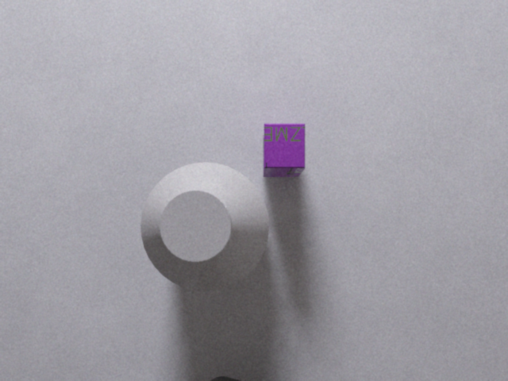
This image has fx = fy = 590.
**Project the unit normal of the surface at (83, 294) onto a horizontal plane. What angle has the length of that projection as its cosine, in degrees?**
90

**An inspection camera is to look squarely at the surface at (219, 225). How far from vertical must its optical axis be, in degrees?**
0

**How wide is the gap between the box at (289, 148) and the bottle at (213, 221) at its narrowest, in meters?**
0.013

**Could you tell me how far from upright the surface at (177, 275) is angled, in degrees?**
32

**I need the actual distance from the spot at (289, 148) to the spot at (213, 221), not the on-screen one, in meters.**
0.108

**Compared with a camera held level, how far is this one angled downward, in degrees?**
86

